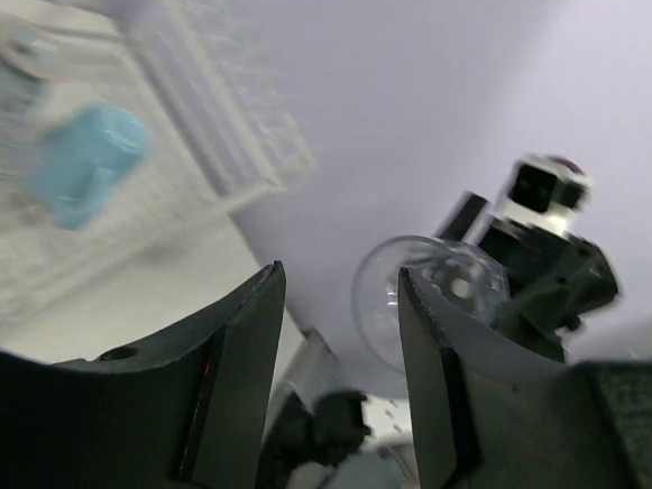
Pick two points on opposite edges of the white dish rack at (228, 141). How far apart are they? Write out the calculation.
Actual span ≈ 31.1 cm
Opposite edges: (44, 8), (158, 239)
Span in the image = √((158 − 44)² + (239 − 8)²) = 258 px
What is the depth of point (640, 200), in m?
0.75
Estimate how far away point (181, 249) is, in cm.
67.1
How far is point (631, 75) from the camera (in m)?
0.70
